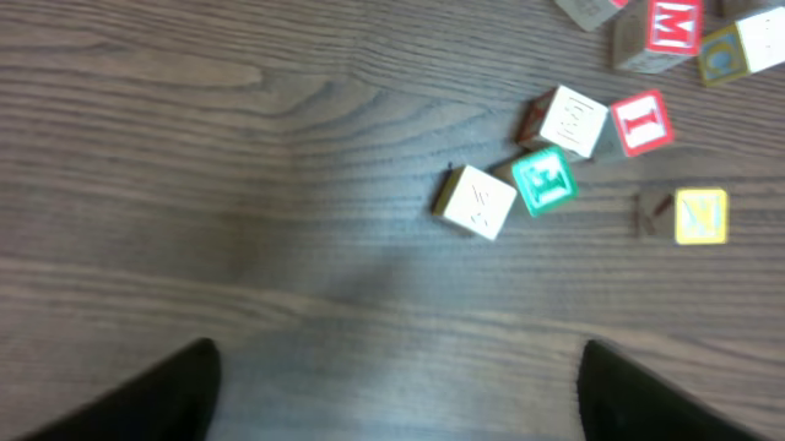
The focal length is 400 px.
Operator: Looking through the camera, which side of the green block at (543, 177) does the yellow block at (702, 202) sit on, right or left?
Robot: right
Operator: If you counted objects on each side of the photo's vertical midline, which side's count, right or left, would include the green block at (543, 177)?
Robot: right
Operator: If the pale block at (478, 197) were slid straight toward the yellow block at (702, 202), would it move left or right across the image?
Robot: right
